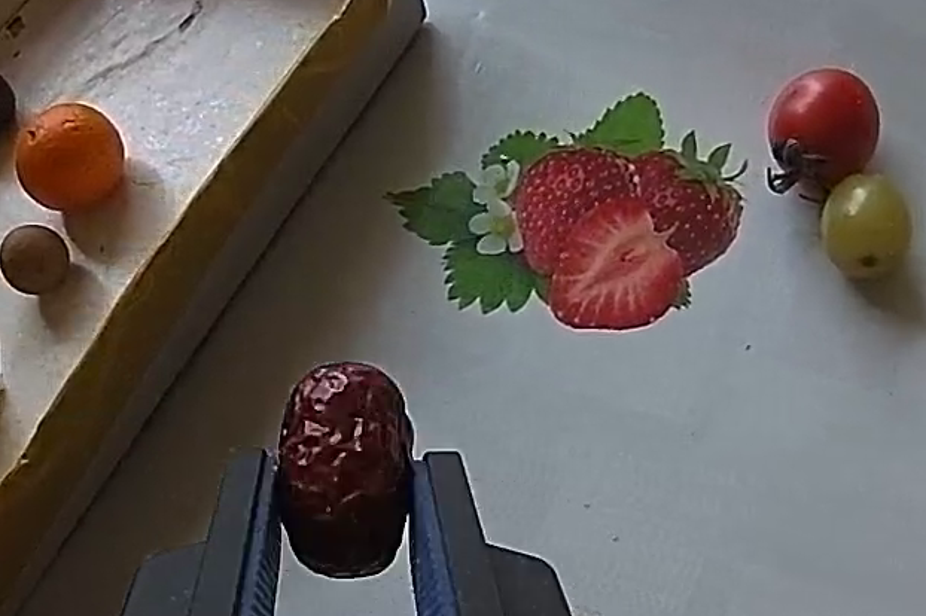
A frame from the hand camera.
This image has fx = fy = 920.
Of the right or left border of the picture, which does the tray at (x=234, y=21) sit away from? Right
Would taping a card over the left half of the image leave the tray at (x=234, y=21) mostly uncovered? No
